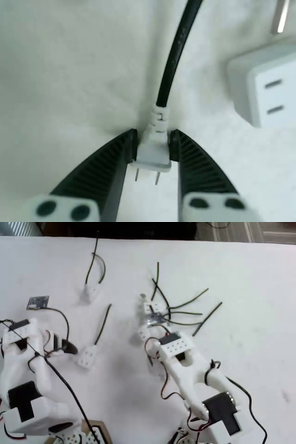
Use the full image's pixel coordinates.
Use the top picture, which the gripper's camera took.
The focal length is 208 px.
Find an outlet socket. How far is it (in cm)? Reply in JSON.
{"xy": [264, 90], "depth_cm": 8.4}
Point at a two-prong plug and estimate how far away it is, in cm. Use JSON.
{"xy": [155, 152], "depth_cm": 12.0}
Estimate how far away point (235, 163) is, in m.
0.131
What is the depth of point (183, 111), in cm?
11.5
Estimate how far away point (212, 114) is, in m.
0.116
